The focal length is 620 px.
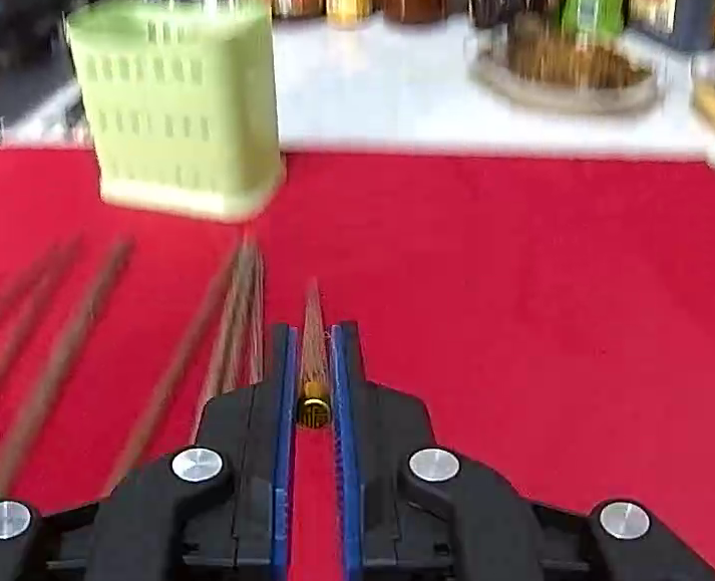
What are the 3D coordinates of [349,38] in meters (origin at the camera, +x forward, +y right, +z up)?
(0.748, -0.008, 0.321)

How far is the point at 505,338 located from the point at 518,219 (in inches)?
4.63

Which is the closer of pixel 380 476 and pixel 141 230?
pixel 380 476

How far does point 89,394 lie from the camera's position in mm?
302

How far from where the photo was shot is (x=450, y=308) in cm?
35.4

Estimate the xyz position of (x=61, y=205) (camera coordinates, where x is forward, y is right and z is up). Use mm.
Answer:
(441, -231, 61)

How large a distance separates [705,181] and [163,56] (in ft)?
1.404

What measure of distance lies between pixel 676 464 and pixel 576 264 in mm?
155

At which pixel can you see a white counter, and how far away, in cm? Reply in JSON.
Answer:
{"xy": [403, 98], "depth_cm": 59.0}

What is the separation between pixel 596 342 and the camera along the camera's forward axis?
0.327m

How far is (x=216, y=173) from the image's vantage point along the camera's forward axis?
1.360 feet

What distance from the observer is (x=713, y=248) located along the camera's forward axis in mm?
384

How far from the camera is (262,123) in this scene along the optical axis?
419mm

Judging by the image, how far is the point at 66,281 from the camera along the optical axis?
1.216 feet

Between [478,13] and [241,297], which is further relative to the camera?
[478,13]

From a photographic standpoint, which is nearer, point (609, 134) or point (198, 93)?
point (198, 93)

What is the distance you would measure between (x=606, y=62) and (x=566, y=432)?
1.513ft

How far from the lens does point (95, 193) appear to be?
0.455 metres
